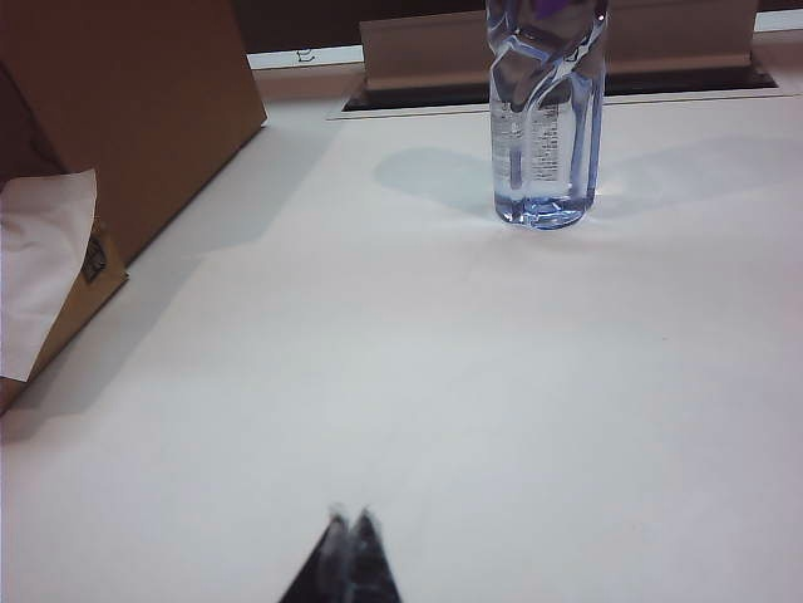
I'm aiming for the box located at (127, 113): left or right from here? Left.
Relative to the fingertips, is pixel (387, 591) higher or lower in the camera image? Lower.
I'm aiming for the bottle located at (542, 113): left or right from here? Right.
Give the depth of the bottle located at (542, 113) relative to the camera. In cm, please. ~30.7 centimeters.
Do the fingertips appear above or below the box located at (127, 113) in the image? Below.
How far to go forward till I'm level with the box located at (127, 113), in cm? ~31.5 centimeters.
